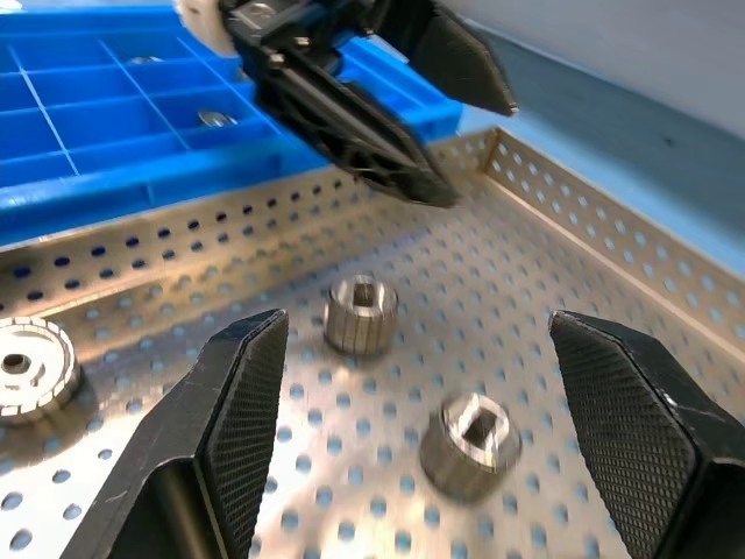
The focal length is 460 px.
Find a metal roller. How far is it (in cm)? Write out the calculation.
Location: (361, 319)
Opposite edges: (361, 275), (361, 355)
Size in the image = 355 - 275 = 80 px
Physical size ≈ 3.9 cm
Distance from the camera = focal length * physical size / size in the image = 460 * 3.9 / 80 = 22.4 cm
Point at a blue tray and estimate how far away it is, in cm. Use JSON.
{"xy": [107, 104], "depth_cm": 28.0}
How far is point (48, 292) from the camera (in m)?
0.200
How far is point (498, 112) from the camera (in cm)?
18.8
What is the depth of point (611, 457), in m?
0.077
